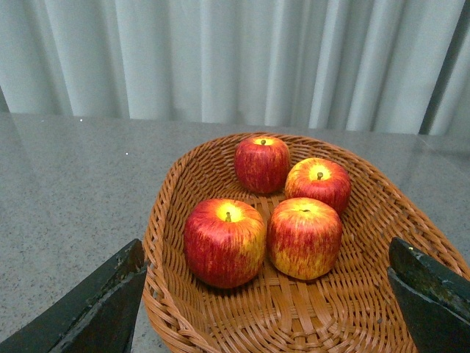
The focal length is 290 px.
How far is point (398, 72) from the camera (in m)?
0.606
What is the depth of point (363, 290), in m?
0.252
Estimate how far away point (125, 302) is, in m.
0.081
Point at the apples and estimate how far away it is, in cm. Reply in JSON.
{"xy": [225, 241], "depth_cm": 21.6}
